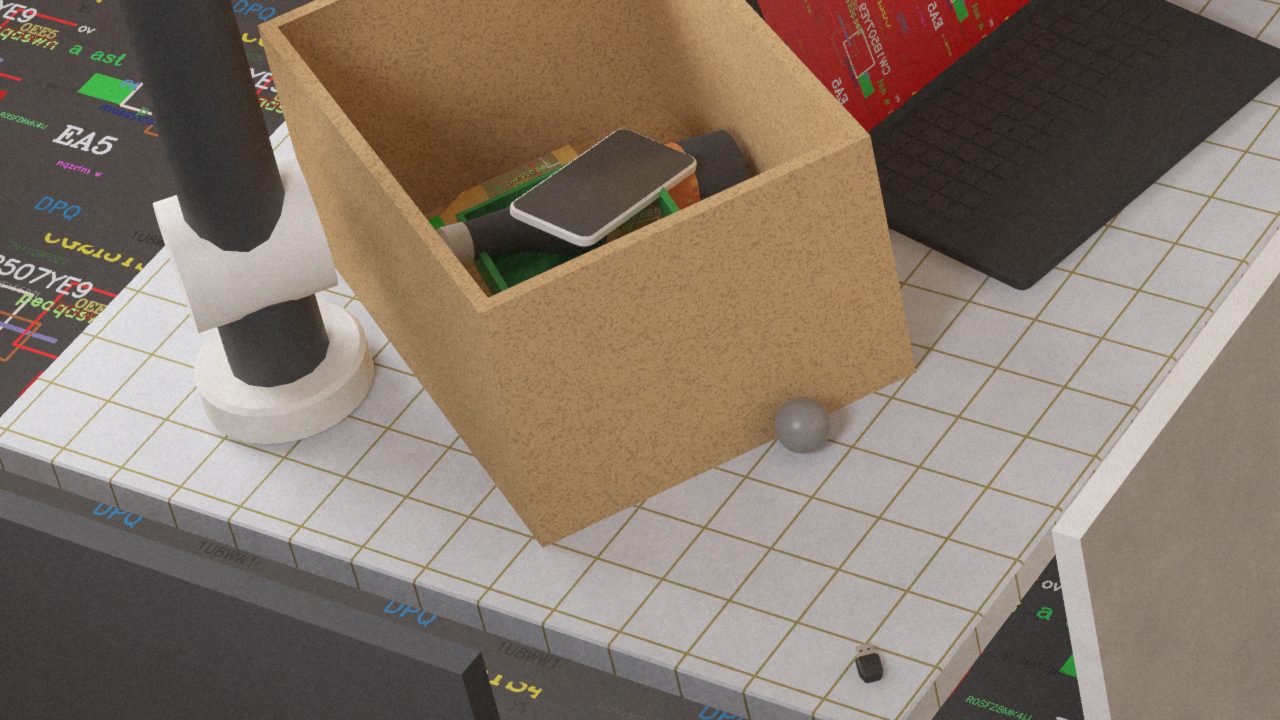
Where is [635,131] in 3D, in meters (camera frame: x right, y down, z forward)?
(-0.003, -0.175, 3.807)

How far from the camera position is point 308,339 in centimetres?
359.8

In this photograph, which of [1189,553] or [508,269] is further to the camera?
[508,269]

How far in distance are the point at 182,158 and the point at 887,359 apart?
20.41 inches

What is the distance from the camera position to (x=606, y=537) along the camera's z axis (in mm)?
3475

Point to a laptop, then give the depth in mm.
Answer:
(1022, 110), 3725 mm

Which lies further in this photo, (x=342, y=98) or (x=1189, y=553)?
(x=342, y=98)

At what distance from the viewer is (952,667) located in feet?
10.930

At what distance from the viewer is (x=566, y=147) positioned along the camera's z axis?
3.734 meters

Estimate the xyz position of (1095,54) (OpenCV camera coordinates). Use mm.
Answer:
(345, -231, 3759)

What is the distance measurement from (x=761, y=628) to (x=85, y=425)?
0.587m

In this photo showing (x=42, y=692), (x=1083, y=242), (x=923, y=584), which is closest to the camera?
(x=42, y=692)

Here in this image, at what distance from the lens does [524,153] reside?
3788 mm

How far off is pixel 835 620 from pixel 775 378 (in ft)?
0.671

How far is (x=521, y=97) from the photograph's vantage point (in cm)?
375.7

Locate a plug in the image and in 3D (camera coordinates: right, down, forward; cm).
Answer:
(868,663), at (15.3, 20.3, 332.3)

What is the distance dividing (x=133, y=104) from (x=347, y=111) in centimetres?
161.7

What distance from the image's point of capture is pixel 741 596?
3.406 meters

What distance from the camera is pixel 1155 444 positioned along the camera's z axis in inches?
120.66
